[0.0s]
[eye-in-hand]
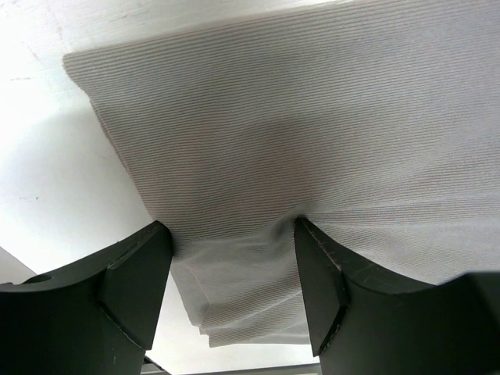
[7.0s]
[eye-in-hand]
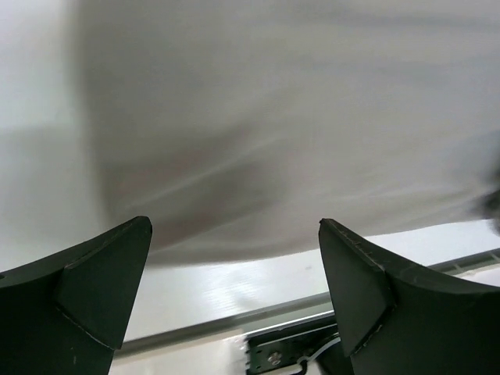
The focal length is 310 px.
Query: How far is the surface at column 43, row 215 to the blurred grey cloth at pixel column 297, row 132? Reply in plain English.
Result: Around 5.7 inches, point to point.
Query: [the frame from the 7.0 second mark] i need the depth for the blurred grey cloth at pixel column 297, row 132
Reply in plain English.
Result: About 6.8 inches.
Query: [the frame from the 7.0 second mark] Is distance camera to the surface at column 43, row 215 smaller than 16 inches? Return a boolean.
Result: true
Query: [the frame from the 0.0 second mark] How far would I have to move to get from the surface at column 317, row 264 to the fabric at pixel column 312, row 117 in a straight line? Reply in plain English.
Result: Around 2.1 inches, point to point.
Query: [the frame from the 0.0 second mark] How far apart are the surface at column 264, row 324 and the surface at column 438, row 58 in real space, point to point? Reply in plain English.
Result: I'd say 7.0 inches.
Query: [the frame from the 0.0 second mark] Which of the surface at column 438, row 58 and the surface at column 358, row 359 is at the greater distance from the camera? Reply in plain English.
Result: The surface at column 438, row 58 is further away.
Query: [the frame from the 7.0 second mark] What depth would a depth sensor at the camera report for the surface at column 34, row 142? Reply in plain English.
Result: It's roughly 5.5 inches from the lens.
